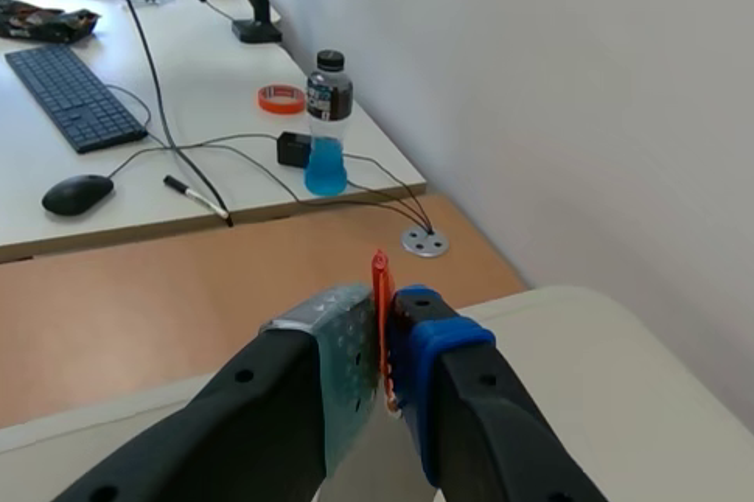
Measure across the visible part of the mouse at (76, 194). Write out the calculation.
Actual size ≈ 9.6 cm
Endpoints: (47, 210), (109, 178)
Size in pixels = √((109 - 47)² + (210 - 178)²) = 70 px
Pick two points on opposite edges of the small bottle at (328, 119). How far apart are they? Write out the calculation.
Actual size ≈ 22.6 cm
Endpoints: (327, 195), (330, 50)
Size in pixels = √((330 - 327)² + (195 - 50)²) = 145 px
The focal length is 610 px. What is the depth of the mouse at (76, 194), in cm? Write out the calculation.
Distance = focal length × actual size / size in pixels = 610 × 9.6 / 70 = 83.7 cm
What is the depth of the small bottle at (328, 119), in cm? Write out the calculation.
Distance = focal length × actual size / size in pixels = 610 × 22.6 / 145 = 95.1 cm
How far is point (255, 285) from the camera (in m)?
0.82
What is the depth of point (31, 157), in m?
0.94
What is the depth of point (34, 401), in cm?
64.1
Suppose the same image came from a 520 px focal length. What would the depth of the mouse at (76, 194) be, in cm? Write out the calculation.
Distance = focal length × actual size / size in pixels = 520 × 9.6 / 70 = 71.3 cm
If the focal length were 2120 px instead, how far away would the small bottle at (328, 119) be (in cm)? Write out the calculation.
Distance = focal length × actual size / size in pixels = 2120 × 22.6 / 145 = 330.4 cm
